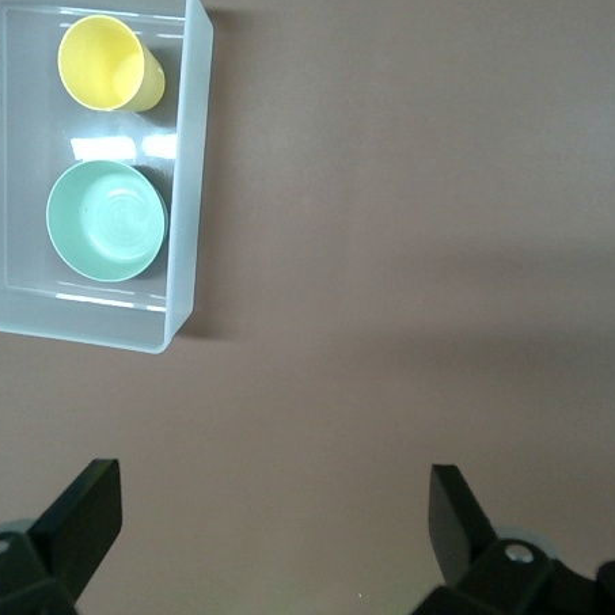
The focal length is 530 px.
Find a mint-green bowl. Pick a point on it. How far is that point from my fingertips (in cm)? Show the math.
Where the fingertips would meet: pixel (276, 493), depth: about 16.4 cm
Mint-green bowl: pixel (105, 220), depth: about 55.8 cm
Ahead = object depth - fingertip depth = 55.8 - 16.4 = 39.4 cm
Right of the fingertips: about -20.7 cm
Down from the fingertips: about -14.1 cm
Straight-line distance = sqrt(ahead^2 + right^2 + down^2) = sqrt(39.4^2 + (-20.7)^2 + (-14.1)^2) = 46.7 cm
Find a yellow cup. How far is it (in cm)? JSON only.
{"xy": [109, 65], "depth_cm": 51.3}
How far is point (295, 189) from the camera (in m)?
0.537
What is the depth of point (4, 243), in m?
0.576
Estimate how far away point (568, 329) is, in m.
0.539
